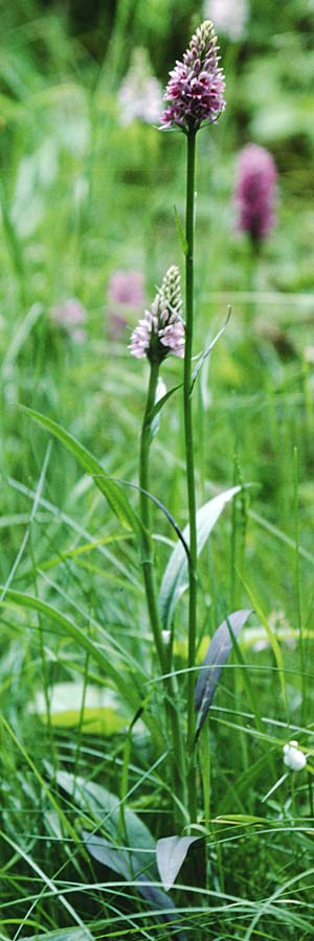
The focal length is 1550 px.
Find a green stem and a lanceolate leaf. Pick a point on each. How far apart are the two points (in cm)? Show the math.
Green stem: at (188, 486), depth ≈ 71.2 cm
Lanceolate leaf: at (180, 559), depth ≈ 77.3 cm
Gap across the image ≈ 3.7 cm
Depth gap = 77.3 − 71.2 = 6.1 cm
Total distance = √(gap across the image² + depth gap²) = √(3.7² + 6.1²) = 7.1 cm
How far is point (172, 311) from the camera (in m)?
0.71
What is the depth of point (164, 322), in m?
0.71
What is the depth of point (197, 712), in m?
0.77
